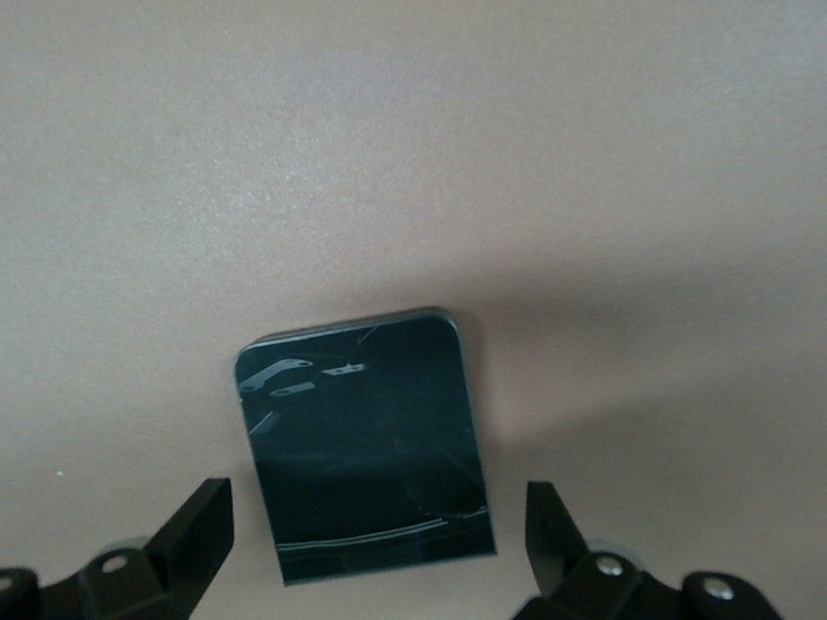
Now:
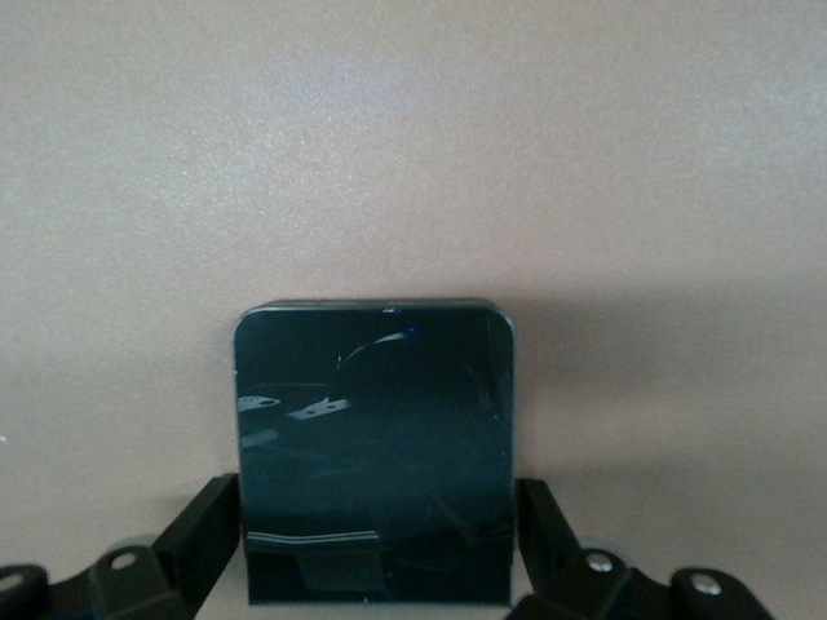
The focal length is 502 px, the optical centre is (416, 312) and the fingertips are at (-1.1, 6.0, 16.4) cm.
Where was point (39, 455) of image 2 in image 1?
[90, 482]
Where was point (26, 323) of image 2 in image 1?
[65, 376]
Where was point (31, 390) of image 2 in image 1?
[77, 430]
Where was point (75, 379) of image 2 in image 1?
[111, 417]
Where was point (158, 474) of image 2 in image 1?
[189, 486]
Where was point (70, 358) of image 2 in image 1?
[105, 400]
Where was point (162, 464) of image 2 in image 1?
[191, 477]
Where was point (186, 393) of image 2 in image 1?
[203, 416]
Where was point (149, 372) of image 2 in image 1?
[171, 403]
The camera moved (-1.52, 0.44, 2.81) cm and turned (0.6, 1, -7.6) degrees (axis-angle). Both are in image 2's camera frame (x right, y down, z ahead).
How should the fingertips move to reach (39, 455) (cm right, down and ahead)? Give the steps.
In image 1: (90, 482)
Lens distortion: small
Without the rotation = (90, 482) rotated by (-0.6, -1, 7.6) degrees = (56, 444)
Disparity in x = 56 - 39 = 17 px
Pixels from centre = 56 - 416 = -360 px
Depth = (focal length * move right - pixels from centre * move ahead) / disparity = (502 * (-1.52) - (-360) * 2.81) / 17 = (-763.04 - (-1011.6)) / 17 = 248.56 / 17 = 14.6 cm
Right of the camera ≈ -11.2 cm
Down from the camera ≈ 4.2 cm
From the fingertips = (right, down, depth) - fingertips = (-11.2, 4.2, 14.6) - (-1.1, 6.0, 16.4) = (-10.1, -1.8, -1.8) cm
Would the fingertips close on that exact spot? no
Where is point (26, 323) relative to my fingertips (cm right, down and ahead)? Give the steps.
In image 1: (65, 376)
Lens distortion: small
Without the rotation = (65, 376) rotated by (-0.6, -1, 7.6) degrees = (46, 334)
Disparity in x = 46 - 26 = 20 px
Pixels from centre = 46 - 416 = -370 px
Depth = (focal length * move right - pixels from centre * move ahead) / disparity = (502 * (-1.52) - (-370) * 2.81) / 20 = (-763.04 - (-1039.7)) / 20 = 276.66 / 20 = 13.8 cm
Right of the camera ≈ -10.9 cm
Down from the camera ≈ 0.3 cm
From the fingertips = (right, down, depth) - fingertips = (-10.9, 0.3, 13.8) - (-1.1, 6.0, 16.4) = (-9.8, -5.7, -2.6) cm
Would the fingertips close on that exact spot? no
